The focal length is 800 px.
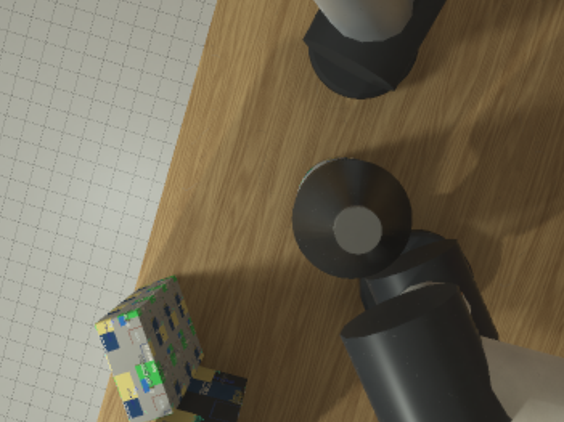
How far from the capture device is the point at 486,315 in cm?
67.7

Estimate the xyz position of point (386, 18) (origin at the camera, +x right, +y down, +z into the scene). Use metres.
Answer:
(0.070, -0.130, 0.544)

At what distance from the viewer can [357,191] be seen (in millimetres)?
548

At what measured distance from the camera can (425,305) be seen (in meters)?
0.519

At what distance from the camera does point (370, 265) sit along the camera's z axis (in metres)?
0.571

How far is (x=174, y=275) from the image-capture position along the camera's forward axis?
2.724 feet

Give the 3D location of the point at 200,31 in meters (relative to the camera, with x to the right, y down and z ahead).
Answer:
(-0.173, -0.379, 1.690)

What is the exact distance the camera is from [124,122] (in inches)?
67.34

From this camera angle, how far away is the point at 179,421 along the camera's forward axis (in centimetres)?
67.3

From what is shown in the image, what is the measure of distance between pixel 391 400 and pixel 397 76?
24.1 cm

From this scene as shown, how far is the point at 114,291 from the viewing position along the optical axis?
174.0 cm

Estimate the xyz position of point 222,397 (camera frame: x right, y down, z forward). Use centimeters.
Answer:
(-5.7, 17.8, 76.1)

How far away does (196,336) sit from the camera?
83.6 centimetres
